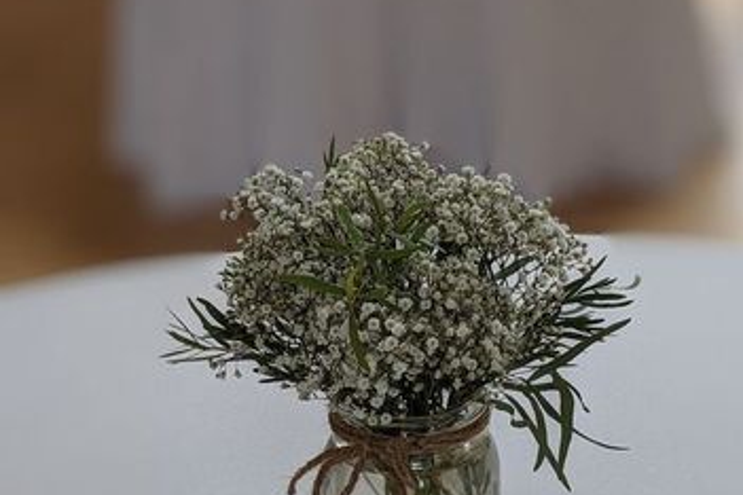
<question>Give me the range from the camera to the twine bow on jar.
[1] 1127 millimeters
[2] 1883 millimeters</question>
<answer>1</answer>
